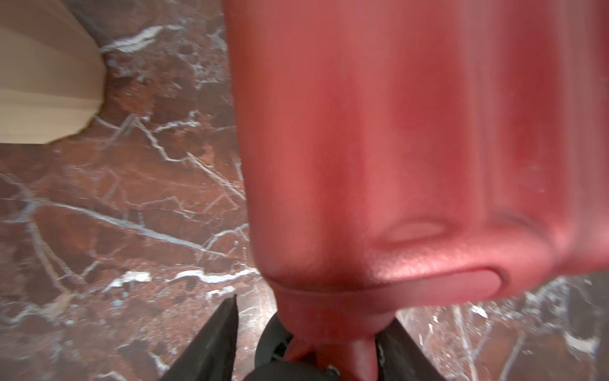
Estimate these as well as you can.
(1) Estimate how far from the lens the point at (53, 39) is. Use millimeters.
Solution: 199 mm
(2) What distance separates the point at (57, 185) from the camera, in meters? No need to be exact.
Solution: 0.26 m
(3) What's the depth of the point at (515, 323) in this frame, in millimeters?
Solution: 317 mm
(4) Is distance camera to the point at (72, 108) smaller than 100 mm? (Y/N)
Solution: N
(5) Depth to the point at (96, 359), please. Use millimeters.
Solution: 264 mm
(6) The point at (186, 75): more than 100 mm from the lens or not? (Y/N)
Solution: Y
